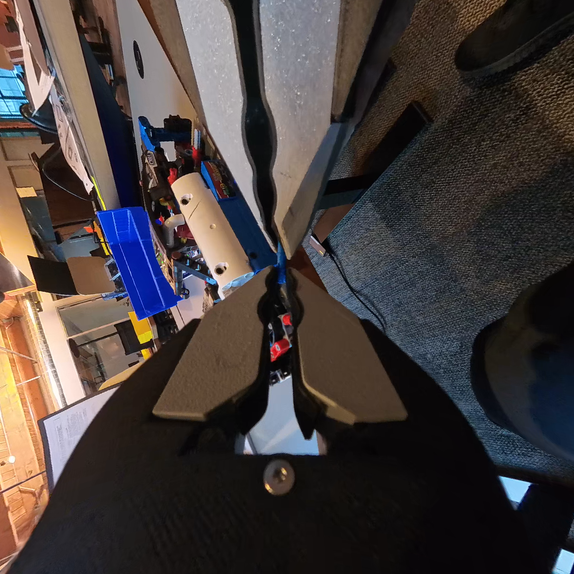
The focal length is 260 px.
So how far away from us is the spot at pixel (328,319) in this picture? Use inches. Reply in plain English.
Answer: The z-distance from the camera to the spot at pixel (328,319) is 3.7 in.
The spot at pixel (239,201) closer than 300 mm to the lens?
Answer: Yep.
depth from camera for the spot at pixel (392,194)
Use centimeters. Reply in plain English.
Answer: The z-distance from the camera to the spot at pixel (392,194) is 84.7 cm.
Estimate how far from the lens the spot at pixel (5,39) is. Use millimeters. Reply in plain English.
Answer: Relative to the camera, the spot at pixel (5,39) sits at a depth of 2401 mm.
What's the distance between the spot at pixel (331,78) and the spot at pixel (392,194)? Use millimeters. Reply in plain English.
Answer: The spot at pixel (331,78) and the spot at pixel (392,194) are 862 mm apart.
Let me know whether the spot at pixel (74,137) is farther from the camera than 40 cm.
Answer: Yep.
